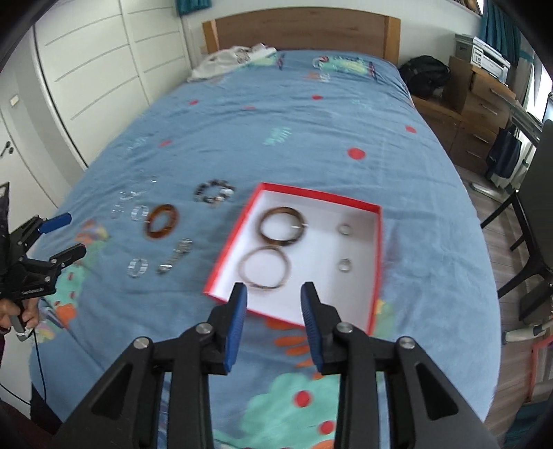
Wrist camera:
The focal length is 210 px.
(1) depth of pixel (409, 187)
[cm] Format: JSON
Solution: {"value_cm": 36.2}
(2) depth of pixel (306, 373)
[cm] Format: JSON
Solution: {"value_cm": 21.4}
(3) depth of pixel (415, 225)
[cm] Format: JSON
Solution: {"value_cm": 30.9}
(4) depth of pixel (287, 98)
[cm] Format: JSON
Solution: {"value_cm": 66.7}
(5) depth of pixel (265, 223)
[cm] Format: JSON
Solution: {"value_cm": 34.8}
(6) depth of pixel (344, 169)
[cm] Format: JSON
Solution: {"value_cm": 41.0}
